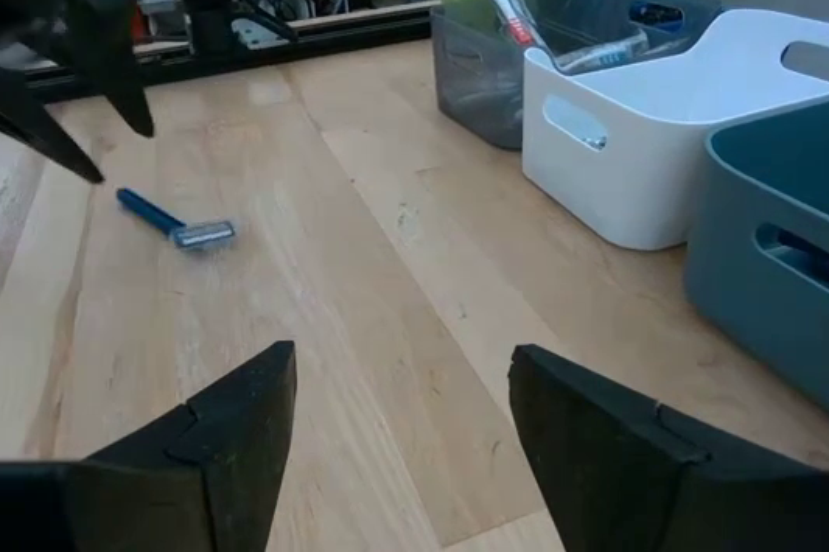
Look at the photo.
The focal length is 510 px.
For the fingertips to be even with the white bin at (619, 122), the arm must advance 17.0 centimeters.
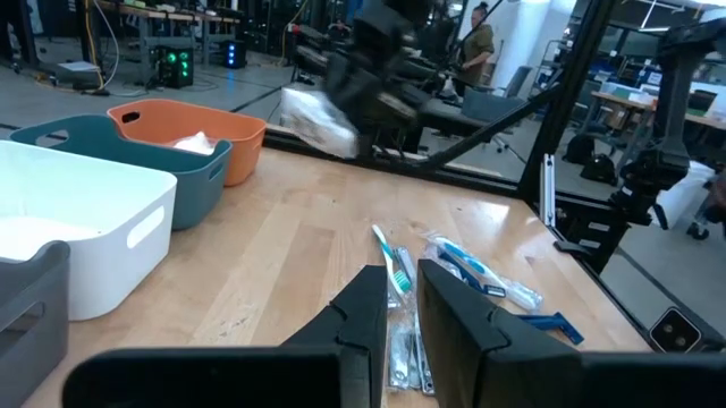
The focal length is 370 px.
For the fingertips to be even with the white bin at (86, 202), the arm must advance 26.3 centimeters.
